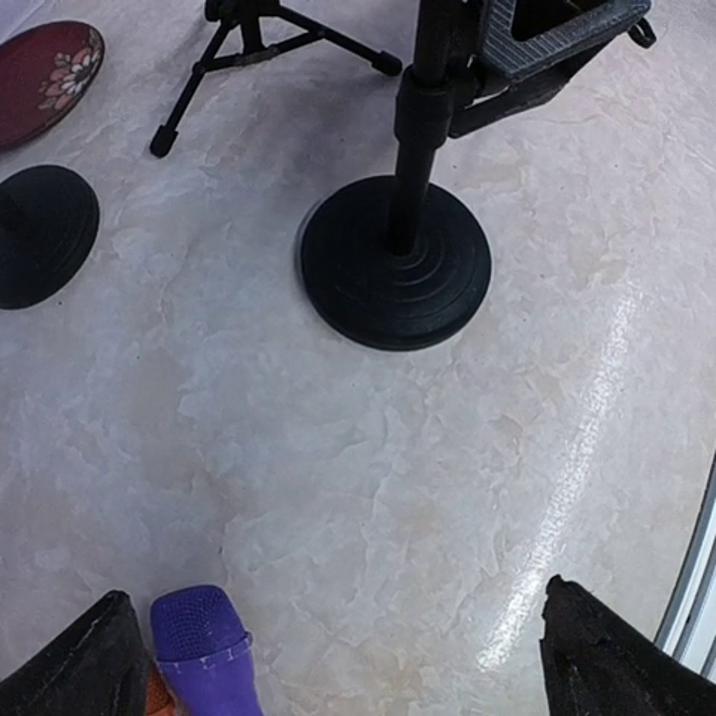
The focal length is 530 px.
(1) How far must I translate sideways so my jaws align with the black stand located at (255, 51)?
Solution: Left: 5.9 cm
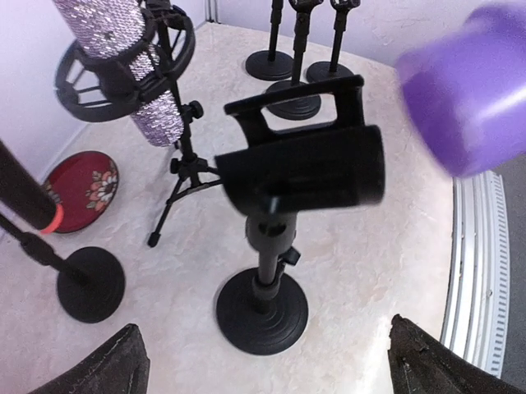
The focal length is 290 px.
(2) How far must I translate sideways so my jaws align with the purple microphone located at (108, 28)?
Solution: Left: 8.0 cm
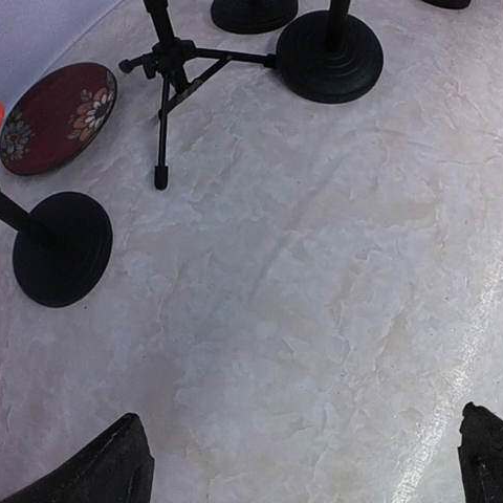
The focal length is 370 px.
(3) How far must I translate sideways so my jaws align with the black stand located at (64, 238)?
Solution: Left: 20.9 cm
